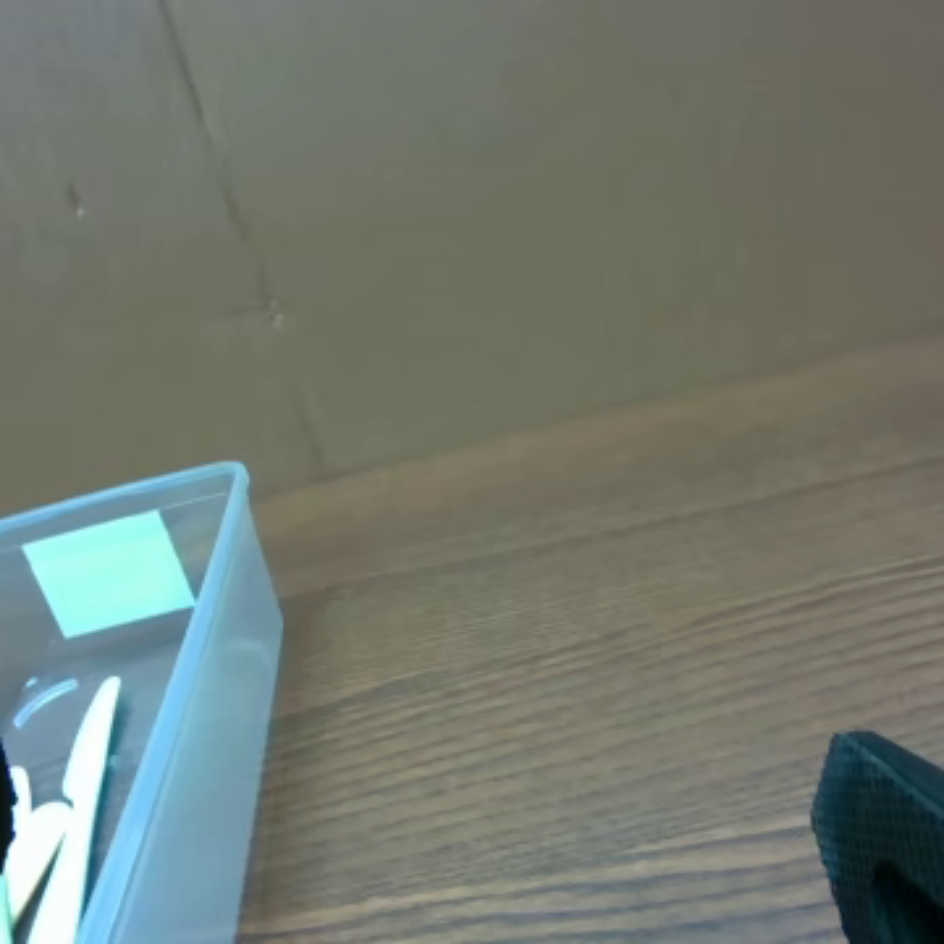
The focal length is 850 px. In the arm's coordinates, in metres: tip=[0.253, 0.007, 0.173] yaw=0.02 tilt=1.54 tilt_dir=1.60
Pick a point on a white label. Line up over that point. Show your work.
White label: pixel (108, 567)
Spot straight below the gripper: below the image
Gap right in the image ≈ -0.210 m
Gap up in the image ≈ 0.327 m
Image right, in the arm's axes = (cos(yaw), sin(yaw)) = (cos(0.02), sin(0.02)) = (1.000, 0.020)
Image up, in the arm's axes = (-sin(yaw), cos(yaw)) = (-0.020, 1.000)
Move = gap right · image right + gap up · image up = -0.210 · (1.000, 0.020) + 0.327 · (-0.020, 1.000) = (-0.217, 0.323) m
Goal = tip + move = (0.253, 0.007) + (-0.217, 0.323) = (0.036, 0.330) m
Distance to move = √((-0.217)² + 0.323²) = 0.389 m
Lined up to begin with (within 0.02 m)? 0.389 ≥ 0.02, so no
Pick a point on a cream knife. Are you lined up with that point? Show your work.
Cream knife: pixel (85, 769)
Spot straight below the gripper: below the image
Gap right in the image ≈ -0.212 m
Gap up in the image ≈ 0.229 m
Image right, in the arm's axes = (cos(yaw), sin(yaw)) = (cos(0.02), sin(0.02)) = (1.000, 0.020)
Image up, in the arm's axes = (-sin(yaw), cos(yaw)) = (-0.020, 1.000)
Move = gap right · image right + gap up · image up = -0.212 · (1.000, 0.020) + 0.229 · (-0.020, 1.000) = (-0.217, 0.225) m
Goal = tip + move = (0.253, 0.007) + (-0.217, 0.225) = (0.036, 0.232) m
Distance to move = √((-0.217)² + 0.225²) = 0.313 m
Lined up (within 0.02 m)? 0.313 ≥ 0.02, so no
